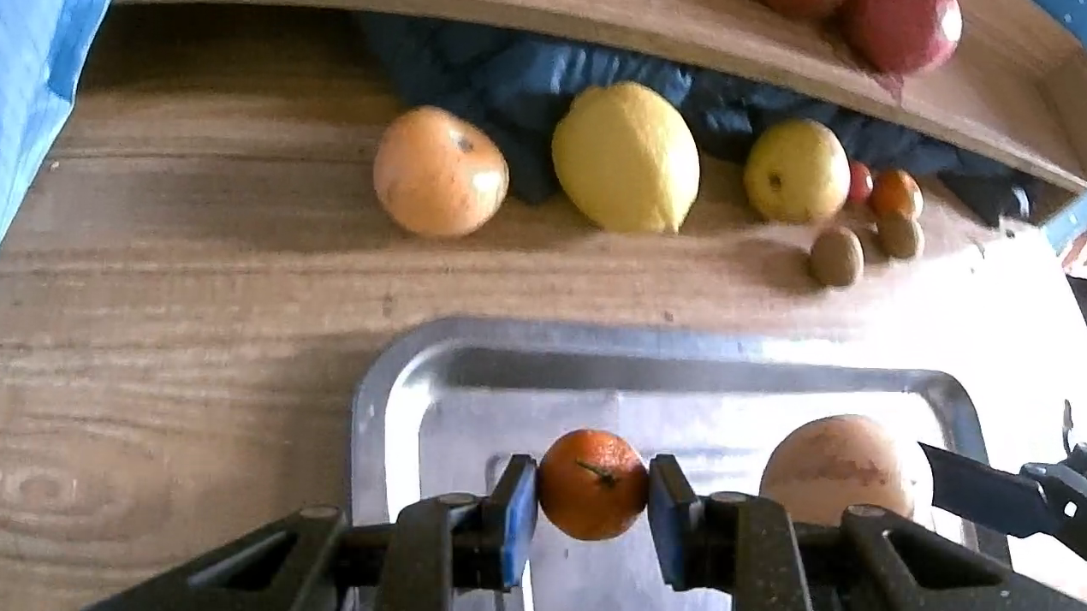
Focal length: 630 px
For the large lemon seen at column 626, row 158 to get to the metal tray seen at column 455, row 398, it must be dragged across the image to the left.
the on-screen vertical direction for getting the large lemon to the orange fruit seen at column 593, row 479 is down
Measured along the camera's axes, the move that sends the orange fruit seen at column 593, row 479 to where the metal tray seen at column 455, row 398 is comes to 4.5 cm left, 0.8 cm up and 7.3 cm forward.
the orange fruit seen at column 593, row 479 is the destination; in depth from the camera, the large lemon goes closer
